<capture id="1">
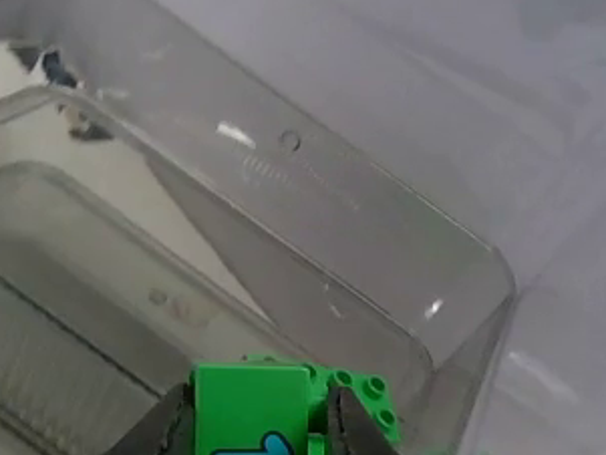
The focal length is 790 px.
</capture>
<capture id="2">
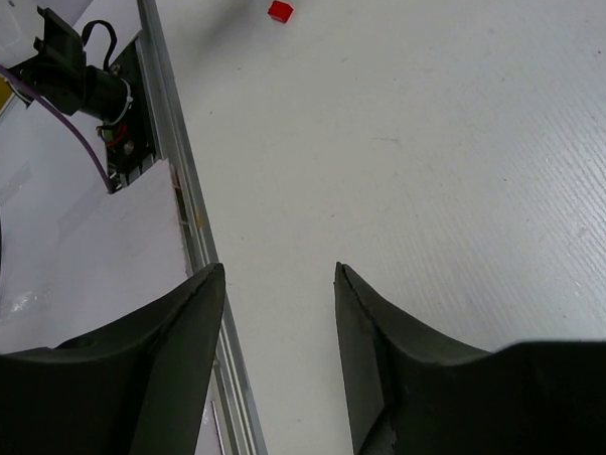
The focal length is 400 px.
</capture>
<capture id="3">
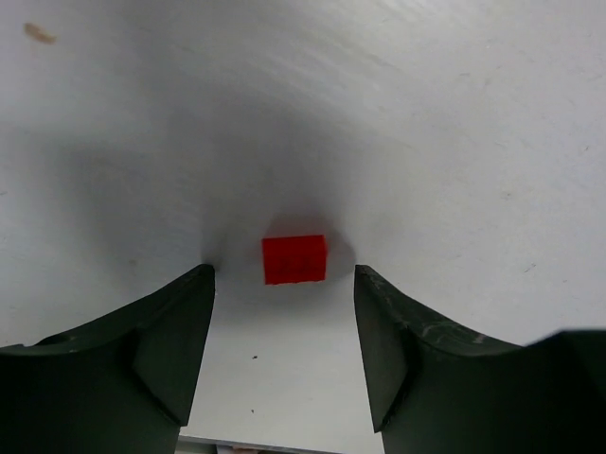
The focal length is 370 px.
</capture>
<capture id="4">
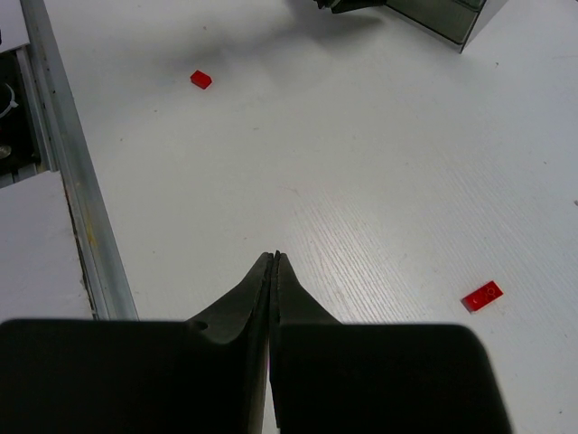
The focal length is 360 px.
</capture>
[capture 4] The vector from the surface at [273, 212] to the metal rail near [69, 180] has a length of twenty-six centimetres.
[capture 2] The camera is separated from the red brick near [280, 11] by forty-one centimetres.
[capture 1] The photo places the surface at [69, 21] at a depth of thirty-seven centimetres.
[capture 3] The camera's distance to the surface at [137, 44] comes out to ten centimetres.
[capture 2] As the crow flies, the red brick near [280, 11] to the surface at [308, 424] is thirty-nine centimetres.
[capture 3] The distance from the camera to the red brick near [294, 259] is fourteen centimetres.
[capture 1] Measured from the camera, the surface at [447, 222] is thirty-six centimetres away.
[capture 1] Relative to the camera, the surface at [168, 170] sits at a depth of forty centimetres.
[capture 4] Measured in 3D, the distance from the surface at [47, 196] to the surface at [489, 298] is fifty centimetres.
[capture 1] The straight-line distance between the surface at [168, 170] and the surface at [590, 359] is twenty-three centimetres.
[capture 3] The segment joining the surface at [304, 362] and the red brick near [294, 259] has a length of eight centimetres.
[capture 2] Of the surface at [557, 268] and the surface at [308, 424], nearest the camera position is the surface at [557, 268].
